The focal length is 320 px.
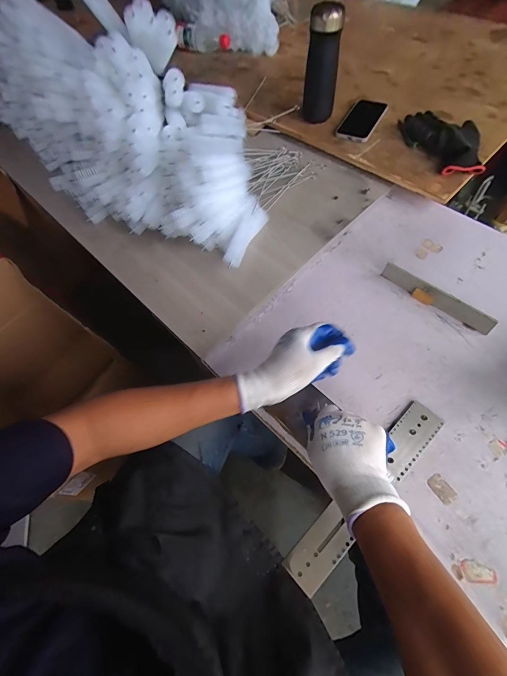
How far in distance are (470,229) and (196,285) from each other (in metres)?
0.563

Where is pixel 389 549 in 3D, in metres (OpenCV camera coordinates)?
(0.123, 0.191, 0.287)

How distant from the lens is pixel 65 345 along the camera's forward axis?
133.0cm

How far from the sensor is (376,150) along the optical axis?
718mm

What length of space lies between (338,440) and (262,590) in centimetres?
31.3

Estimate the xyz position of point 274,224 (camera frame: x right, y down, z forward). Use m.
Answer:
(0.044, -0.235, 0.661)

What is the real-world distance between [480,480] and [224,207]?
602 mm

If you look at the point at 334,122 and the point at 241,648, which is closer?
the point at 241,648

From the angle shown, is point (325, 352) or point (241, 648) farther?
point (241, 648)

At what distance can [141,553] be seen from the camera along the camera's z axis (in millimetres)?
447

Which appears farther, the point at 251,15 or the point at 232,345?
the point at 251,15

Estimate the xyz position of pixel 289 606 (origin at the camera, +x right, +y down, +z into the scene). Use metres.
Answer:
(0.054, 0.404, 0.479)

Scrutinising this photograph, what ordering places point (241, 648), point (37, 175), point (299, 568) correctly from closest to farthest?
point (299, 568) < point (241, 648) < point (37, 175)

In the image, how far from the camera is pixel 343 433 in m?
0.381

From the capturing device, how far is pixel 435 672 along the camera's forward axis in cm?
21.3

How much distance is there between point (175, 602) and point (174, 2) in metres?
1.815

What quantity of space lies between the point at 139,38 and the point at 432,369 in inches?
30.07

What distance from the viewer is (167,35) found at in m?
0.561

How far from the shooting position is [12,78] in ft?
2.139

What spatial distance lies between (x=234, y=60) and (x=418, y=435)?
1218 mm

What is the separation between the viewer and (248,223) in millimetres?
622

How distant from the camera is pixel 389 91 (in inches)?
34.19

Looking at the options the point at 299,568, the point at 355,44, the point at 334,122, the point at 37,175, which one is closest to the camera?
the point at 299,568
